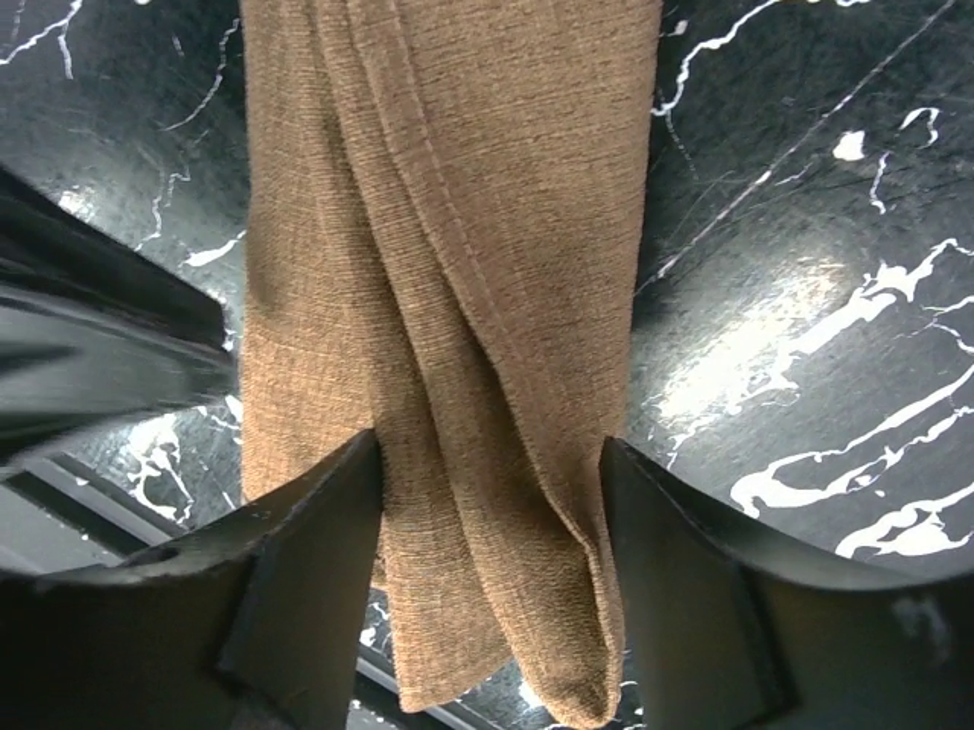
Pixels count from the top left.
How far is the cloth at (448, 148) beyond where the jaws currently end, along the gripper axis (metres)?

About 0.03 m, forward only.

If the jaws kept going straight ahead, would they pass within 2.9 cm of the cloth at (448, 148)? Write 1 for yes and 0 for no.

0

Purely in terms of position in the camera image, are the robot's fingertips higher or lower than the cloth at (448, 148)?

In the camera image, the robot's fingertips appear lower than the cloth at (448, 148).

